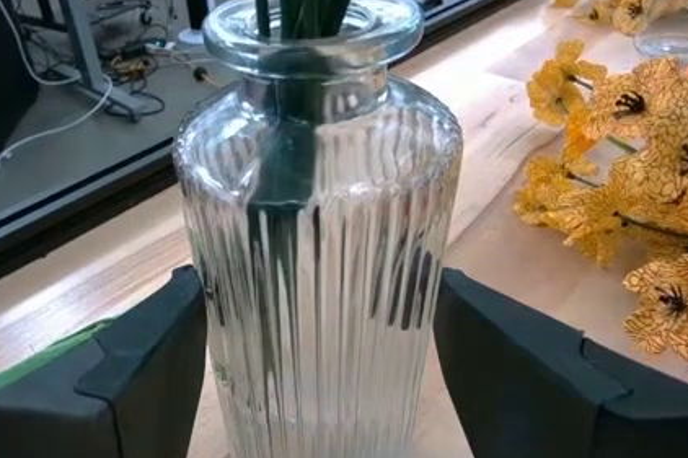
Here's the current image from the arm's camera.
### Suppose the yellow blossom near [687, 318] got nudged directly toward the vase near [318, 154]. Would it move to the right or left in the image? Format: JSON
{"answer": "left"}

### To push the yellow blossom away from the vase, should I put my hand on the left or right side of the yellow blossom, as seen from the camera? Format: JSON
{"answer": "left"}

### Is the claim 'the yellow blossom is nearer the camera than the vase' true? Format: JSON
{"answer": "no"}

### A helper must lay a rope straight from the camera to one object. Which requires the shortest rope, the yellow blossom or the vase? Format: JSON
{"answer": "the vase"}

